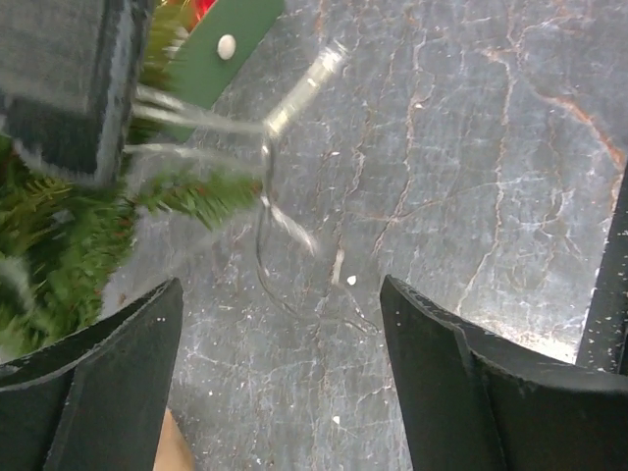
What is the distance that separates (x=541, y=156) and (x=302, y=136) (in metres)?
0.188

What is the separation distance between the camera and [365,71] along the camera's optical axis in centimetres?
38.5

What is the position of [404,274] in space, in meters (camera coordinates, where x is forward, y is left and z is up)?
(0.314, -0.066, -0.028)

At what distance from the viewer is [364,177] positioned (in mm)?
349

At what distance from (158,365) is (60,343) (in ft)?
0.108

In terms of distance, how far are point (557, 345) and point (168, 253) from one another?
30.1cm

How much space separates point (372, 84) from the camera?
0.378 meters

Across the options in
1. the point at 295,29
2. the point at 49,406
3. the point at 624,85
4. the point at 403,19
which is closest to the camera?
the point at 49,406

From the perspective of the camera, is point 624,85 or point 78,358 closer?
point 78,358

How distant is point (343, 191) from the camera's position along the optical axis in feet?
1.142

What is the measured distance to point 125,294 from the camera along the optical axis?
362 millimetres

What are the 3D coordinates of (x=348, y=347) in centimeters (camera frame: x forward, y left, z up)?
(30.5, -2.4, -8.0)

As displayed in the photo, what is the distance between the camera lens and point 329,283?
32.5 cm

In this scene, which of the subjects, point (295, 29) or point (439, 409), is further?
point (295, 29)

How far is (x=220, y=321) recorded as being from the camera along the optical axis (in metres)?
0.333

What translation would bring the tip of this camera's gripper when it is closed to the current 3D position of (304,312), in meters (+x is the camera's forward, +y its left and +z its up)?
(0.172, -0.004, -0.039)

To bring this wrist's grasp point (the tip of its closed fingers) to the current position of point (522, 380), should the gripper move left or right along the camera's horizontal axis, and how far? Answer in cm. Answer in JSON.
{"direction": "right", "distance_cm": 4.4}

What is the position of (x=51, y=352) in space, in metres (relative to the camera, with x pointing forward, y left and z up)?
(0.083, 0.054, -0.024)

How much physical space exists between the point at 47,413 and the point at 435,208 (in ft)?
0.981

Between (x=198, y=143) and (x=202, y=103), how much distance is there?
0.039m

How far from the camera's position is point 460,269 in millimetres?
307

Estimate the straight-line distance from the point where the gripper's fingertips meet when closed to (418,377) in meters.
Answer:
0.056

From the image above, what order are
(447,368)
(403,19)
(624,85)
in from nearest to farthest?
1. (447,368)
2. (624,85)
3. (403,19)

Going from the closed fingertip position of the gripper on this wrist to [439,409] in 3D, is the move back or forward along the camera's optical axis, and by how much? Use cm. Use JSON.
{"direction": "back", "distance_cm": 5.1}

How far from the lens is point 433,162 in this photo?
0.340 meters

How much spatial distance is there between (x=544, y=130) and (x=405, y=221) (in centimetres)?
12.4
